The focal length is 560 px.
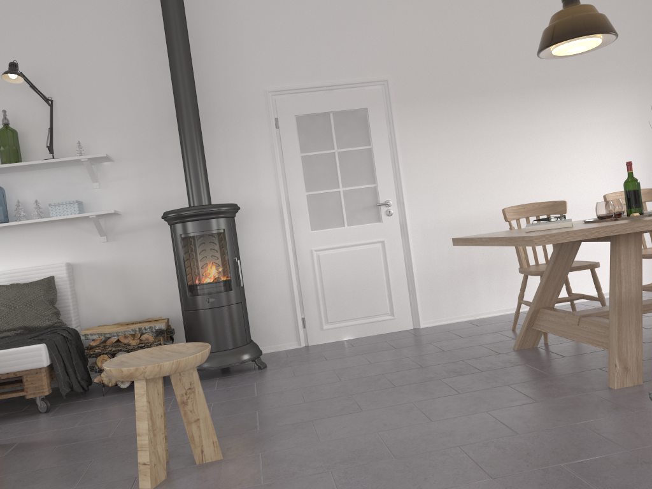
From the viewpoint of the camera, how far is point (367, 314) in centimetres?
462

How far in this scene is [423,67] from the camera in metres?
4.68

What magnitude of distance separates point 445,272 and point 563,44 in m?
2.15

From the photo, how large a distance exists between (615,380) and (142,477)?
210cm

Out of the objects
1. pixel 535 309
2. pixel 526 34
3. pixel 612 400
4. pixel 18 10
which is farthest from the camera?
pixel 526 34

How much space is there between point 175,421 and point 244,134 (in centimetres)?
235

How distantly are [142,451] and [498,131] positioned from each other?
12.5 ft

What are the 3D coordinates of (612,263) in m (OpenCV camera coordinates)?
(1.43, 0.10, 2.82)

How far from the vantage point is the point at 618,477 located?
178 cm

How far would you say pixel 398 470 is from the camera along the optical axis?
80.3 inches

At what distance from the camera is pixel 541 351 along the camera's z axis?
3.43 meters

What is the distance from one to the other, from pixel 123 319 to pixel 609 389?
335cm

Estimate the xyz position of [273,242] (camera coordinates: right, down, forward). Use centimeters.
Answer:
(-42, -1, 450)

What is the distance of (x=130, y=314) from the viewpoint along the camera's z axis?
435 centimetres

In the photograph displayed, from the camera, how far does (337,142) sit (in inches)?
181

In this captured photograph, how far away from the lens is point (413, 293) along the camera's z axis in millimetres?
4677

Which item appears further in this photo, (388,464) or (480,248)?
(480,248)

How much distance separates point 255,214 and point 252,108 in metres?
0.84

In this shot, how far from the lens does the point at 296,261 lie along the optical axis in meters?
4.55

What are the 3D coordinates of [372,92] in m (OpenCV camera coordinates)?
(0.38, -1.24, 4.62)

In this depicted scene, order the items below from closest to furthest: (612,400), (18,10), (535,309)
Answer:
(612,400) → (535,309) → (18,10)

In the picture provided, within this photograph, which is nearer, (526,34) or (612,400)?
(612,400)
